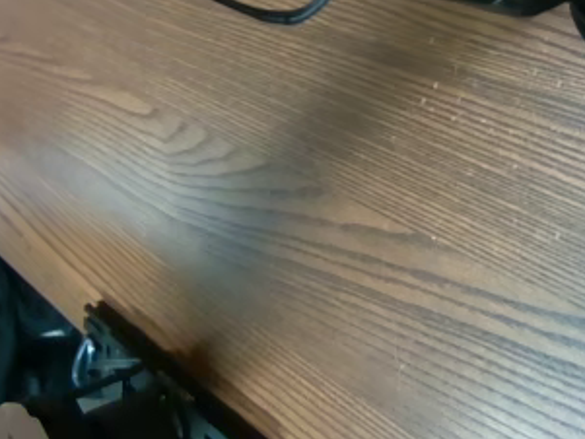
**Question:** Who's farther from the camera here, pixel (82, 125) or pixel (407, 90)?
**Answer:** pixel (82, 125)

**Question:** What's the depth to pixel (243, 47)? Use meters. Just the number.
**Answer:** 0.423

**Question:** Give the depth of pixel (205, 230) relative to the camera. Use meters. Just the number.
**Answer:** 0.483

